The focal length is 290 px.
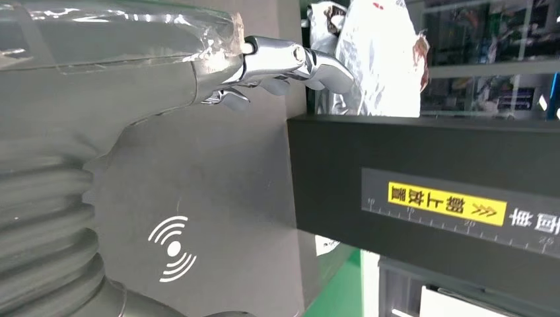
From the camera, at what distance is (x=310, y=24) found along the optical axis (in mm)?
358

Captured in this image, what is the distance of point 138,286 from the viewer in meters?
0.200

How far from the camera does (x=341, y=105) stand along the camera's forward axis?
0.349 metres

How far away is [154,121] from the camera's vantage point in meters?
0.197
